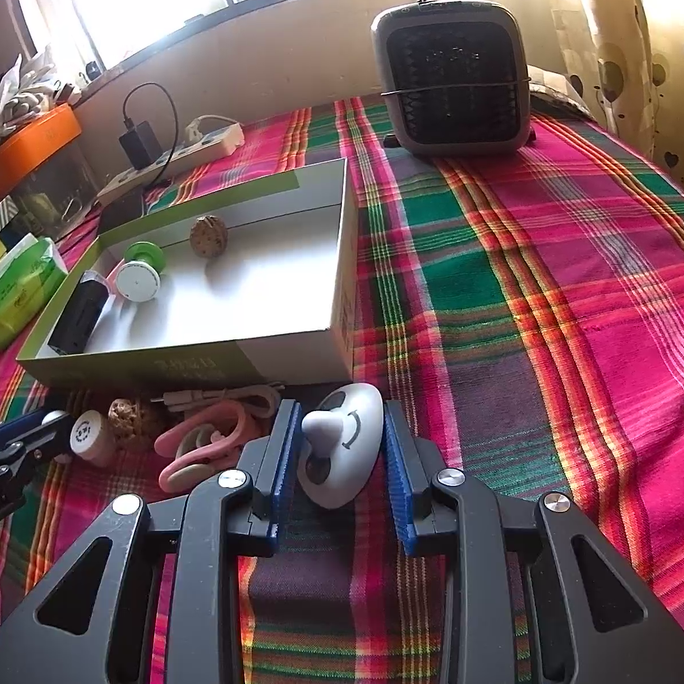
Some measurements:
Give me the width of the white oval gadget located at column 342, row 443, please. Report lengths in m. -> Around 0.023 m
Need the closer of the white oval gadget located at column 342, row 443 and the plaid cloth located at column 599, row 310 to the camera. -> The white oval gadget
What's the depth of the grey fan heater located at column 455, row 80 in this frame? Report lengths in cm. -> Around 20.7 cm
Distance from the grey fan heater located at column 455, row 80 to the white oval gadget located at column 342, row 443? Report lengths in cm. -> Around 25.4 cm
